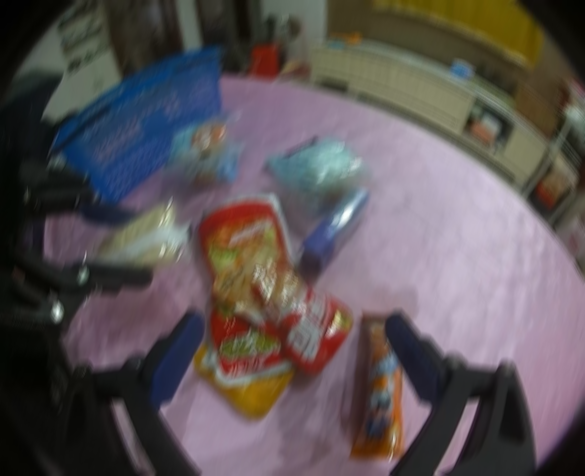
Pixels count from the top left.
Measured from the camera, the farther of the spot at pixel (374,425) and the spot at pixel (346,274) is the spot at pixel (346,274).
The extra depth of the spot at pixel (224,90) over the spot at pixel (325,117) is 0.098 metres.
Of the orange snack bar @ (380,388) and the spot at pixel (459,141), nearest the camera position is the orange snack bar @ (380,388).
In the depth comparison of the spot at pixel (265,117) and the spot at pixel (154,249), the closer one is the spot at pixel (154,249).
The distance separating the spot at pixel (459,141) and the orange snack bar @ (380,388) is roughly 1.520 metres.
